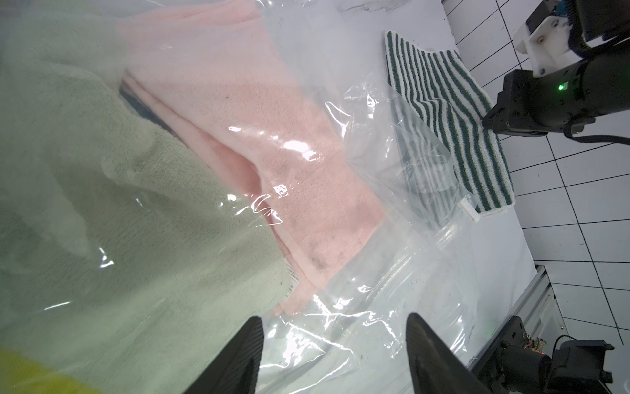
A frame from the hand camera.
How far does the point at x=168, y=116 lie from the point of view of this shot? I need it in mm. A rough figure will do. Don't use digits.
One hundred ninety-two millimetres
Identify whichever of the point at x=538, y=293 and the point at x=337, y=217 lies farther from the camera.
The point at x=538, y=293
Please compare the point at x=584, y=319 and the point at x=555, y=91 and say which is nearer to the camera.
The point at x=555, y=91
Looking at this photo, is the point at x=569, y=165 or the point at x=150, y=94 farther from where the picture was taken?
The point at x=569, y=165
